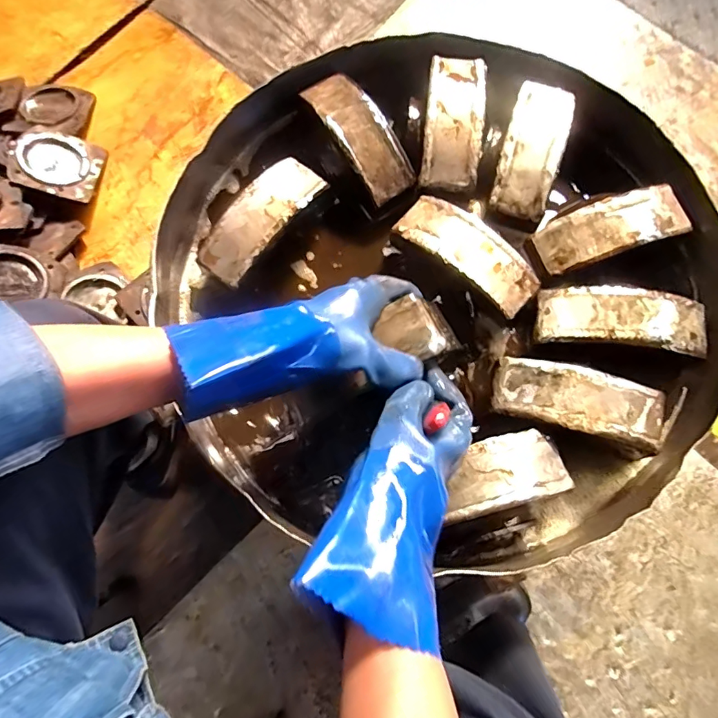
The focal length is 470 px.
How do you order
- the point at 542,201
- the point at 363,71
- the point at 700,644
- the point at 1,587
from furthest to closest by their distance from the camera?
1. the point at 700,644
2. the point at 363,71
3. the point at 542,201
4. the point at 1,587

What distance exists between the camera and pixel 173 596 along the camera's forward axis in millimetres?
759

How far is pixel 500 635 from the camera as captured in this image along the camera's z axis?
503 millimetres

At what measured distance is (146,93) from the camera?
3.491ft

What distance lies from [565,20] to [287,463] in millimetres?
1190

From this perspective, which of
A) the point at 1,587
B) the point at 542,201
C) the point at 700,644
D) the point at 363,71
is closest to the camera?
the point at 1,587

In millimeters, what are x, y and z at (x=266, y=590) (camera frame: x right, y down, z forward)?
(-146, 366, 745)

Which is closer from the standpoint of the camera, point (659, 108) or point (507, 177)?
point (507, 177)

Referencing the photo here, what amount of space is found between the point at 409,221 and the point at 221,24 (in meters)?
0.968

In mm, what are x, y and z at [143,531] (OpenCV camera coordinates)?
(-374, 300, 819)

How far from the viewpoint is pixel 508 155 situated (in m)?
0.508

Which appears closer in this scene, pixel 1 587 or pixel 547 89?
pixel 1 587

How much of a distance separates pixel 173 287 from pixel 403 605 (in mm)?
424

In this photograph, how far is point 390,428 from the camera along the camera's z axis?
0.355 metres

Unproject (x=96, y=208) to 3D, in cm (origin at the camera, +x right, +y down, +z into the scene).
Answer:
(-54.2, -31.0, 97.5)

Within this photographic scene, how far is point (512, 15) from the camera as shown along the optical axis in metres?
1.081

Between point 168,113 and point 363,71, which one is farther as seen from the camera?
point 168,113

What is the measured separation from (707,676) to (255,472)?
0.755m

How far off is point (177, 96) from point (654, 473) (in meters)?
1.165

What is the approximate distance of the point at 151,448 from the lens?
0.712 m

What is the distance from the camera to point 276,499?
0.488 metres

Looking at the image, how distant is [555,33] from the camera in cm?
106.7

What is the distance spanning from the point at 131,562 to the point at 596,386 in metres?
0.766
